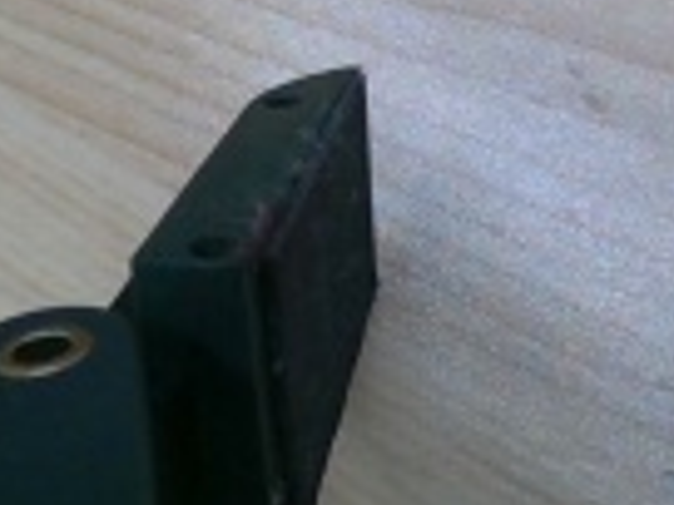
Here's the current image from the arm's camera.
camera range to point column 661, row 22 ... 4.5 inches
depth to point column 71, row 175 ... 4.7 inches
point column 567, row 131 distance from lens ... 4.4 inches
